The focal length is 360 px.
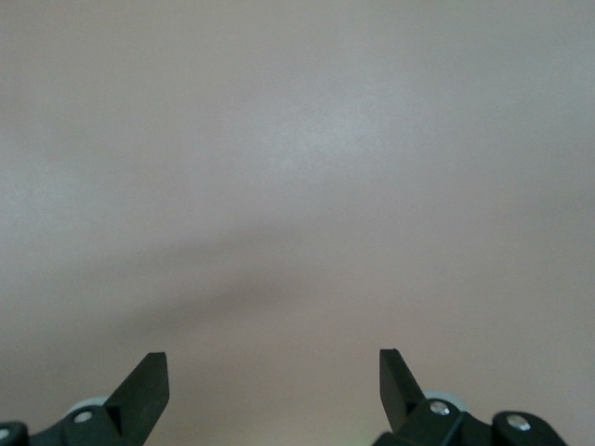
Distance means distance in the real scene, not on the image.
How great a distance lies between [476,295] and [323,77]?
0.47 meters

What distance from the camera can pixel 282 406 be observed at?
26.16 inches

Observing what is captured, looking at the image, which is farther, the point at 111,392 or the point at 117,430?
the point at 111,392

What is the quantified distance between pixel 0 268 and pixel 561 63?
1.01 meters

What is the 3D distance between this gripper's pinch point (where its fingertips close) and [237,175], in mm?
472

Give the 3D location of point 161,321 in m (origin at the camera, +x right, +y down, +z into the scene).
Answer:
(-0.243, 0.171, 0.628)

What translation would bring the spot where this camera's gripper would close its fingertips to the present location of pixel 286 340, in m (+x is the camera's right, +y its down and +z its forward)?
(-0.013, 0.150, 0.484)

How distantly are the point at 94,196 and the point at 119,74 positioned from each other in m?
0.20

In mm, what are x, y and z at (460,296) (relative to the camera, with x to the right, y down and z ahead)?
(295, 133, 658)

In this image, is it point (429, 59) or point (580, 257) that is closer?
point (429, 59)

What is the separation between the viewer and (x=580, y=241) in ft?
2.15

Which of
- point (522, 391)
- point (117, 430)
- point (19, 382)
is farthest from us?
point (522, 391)

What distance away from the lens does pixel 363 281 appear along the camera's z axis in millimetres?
641

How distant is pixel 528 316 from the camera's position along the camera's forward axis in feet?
2.20

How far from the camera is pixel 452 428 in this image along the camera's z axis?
0.10 metres

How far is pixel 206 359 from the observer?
643 millimetres

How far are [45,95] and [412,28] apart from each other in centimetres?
60.2

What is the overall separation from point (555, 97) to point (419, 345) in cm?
49.9

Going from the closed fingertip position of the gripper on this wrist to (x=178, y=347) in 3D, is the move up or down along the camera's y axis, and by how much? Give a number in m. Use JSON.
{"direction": "down", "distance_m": 0.158}

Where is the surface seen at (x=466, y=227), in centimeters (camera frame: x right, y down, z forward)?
(29.7, 0.5, 64.0)

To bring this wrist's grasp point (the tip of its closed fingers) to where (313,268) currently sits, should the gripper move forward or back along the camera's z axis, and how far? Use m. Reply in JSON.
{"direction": "forward", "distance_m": 0.469}

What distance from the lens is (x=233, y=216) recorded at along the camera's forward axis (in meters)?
0.61

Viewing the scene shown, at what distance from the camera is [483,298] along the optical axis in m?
0.66

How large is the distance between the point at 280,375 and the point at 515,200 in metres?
0.53

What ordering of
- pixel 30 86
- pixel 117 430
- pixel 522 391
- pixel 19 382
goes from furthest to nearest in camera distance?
pixel 522 391
pixel 19 382
pixel 30 86
pixel 117 430

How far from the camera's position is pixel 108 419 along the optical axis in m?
0.10
